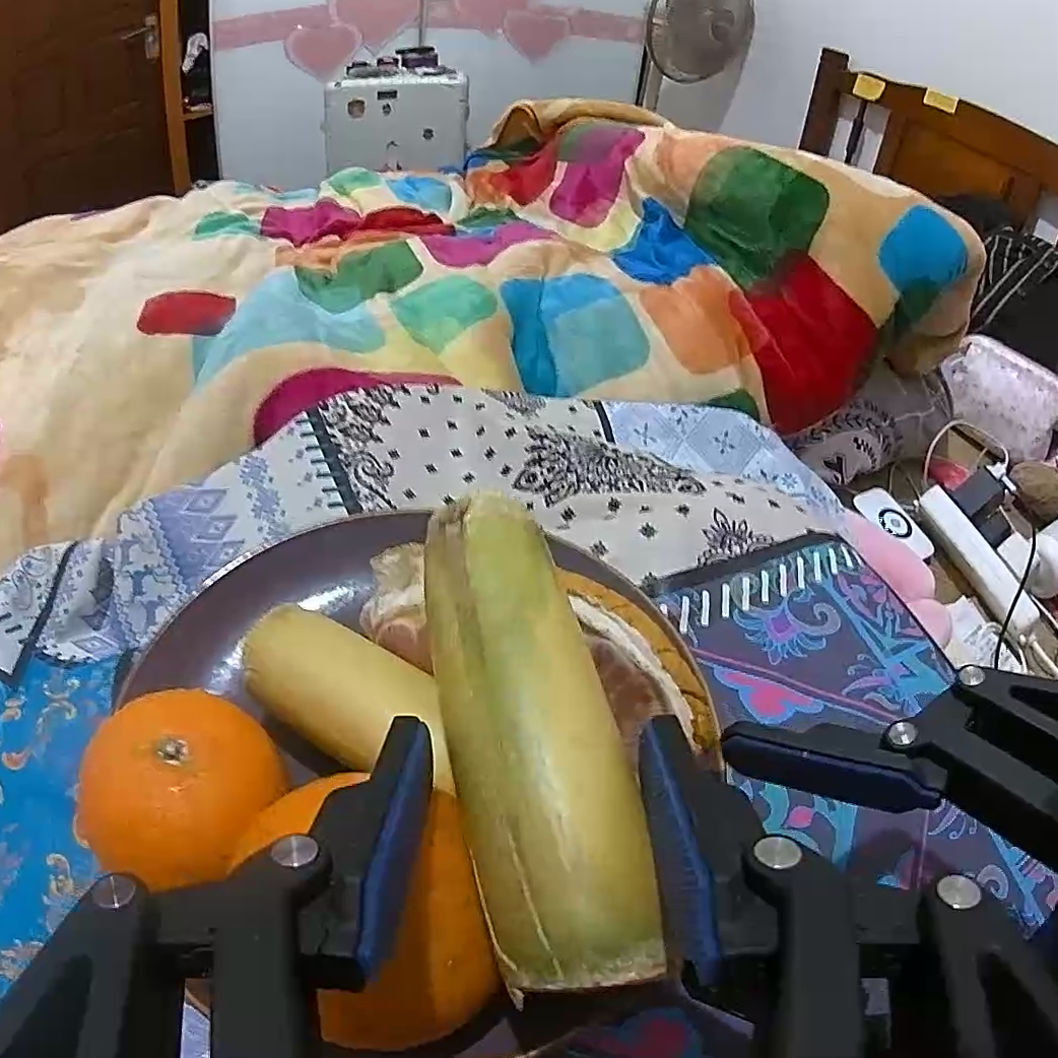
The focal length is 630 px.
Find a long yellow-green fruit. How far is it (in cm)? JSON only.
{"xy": [554, 816], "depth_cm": 10.4}
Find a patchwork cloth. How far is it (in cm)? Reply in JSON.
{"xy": [80, 368], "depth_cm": 35.6}
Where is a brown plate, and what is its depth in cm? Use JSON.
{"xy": [318, 569], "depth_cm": 22.6}
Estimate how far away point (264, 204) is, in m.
0.672
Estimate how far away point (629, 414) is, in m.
0.443
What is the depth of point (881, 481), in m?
0.632
